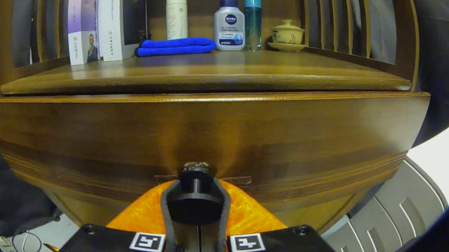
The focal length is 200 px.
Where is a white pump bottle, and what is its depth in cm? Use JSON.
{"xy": [175, 9], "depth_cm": 34.4}
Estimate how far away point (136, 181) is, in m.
0.15
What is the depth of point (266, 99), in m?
0.13
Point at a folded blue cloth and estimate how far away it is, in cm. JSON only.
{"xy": [175, 46], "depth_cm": 32.2}
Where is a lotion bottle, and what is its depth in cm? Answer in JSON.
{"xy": [229, 24], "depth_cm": 35.2}
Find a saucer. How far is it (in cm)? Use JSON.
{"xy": [287, 48], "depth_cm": 37.8}
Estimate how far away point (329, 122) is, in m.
0.14
